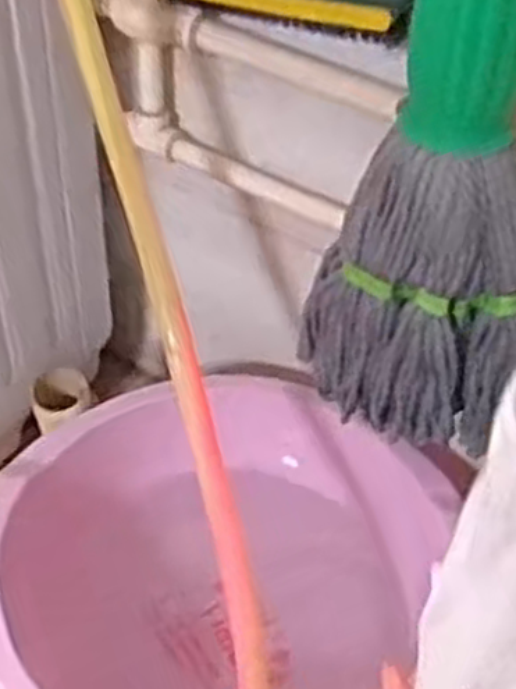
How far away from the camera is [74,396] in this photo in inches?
36.73

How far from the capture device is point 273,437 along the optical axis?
906mm

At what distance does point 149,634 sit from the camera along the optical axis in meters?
0.921

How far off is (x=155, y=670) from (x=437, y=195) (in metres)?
0.511

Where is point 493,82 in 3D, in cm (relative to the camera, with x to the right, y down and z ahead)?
(14.2, -15.7, 60.7)

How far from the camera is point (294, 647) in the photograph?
90.6 centimetres

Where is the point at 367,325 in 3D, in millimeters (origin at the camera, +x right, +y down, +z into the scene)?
(81, -14, 740)

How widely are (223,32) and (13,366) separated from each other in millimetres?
349

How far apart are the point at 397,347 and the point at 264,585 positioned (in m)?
0.299

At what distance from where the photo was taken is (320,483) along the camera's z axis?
0.917m

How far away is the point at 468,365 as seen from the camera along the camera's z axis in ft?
2.394

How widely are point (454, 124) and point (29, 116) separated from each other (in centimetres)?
35.3

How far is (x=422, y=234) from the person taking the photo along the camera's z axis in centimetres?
66.7

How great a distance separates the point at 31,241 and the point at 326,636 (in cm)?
43.1

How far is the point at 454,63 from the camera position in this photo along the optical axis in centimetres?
60.4

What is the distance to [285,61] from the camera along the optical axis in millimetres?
778

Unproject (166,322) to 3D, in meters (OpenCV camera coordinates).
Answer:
(-0.066, -0.016, 0.751)

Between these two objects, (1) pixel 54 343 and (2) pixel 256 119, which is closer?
(2) pixel 256 119

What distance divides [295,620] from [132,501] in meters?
0.183
